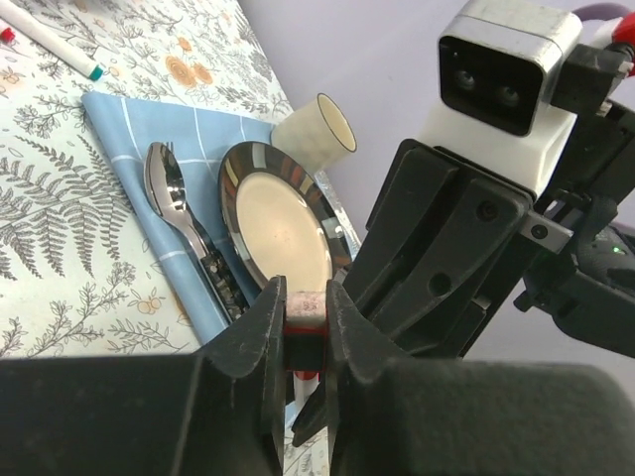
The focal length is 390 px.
closest between pixel column 115, row 51 and pixel column 85, row 253 ... Pixel column 85, row 253
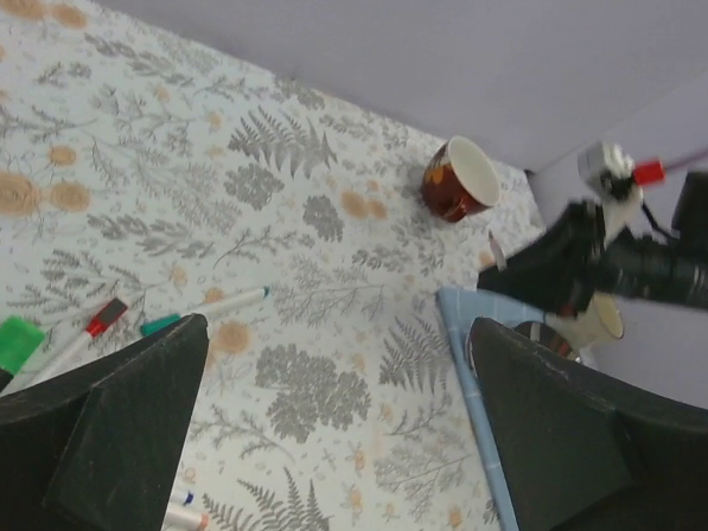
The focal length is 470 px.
closest between pixel column 383, row 408 and pixel column 540, row 27 ... Pixel column 383, row 408
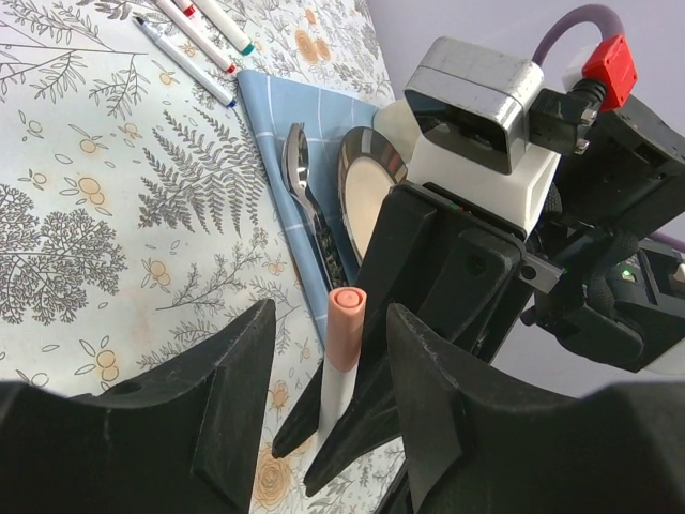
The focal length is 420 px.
closest between pixel column 620, row 48 and pixel column 113, row 146 ... Pixel column 620, row 48
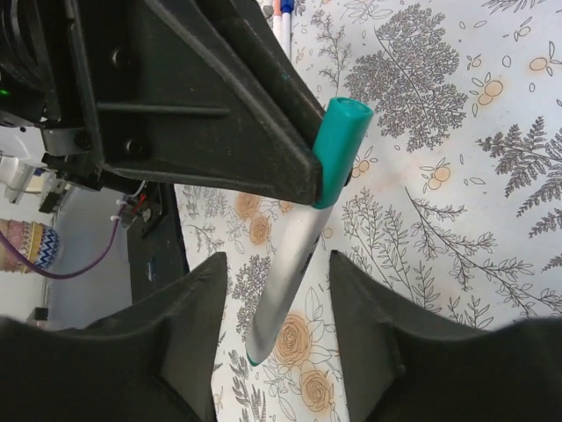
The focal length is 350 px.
closest between pixel column 228, row 58 and pixel column 385, row 21 ... Pixel column 228, row 58
